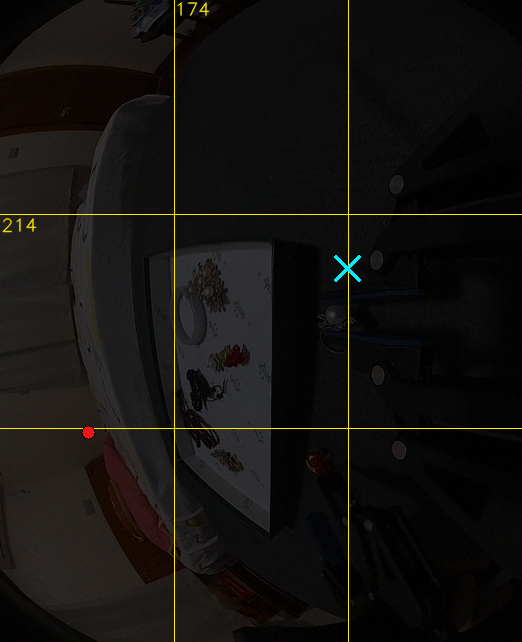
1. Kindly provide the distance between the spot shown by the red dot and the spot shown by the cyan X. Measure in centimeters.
Around 238.9 centimeters.
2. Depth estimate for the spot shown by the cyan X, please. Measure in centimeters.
Around 14.3 centimeters.
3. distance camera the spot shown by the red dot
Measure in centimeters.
Around 154.8 centimeters.
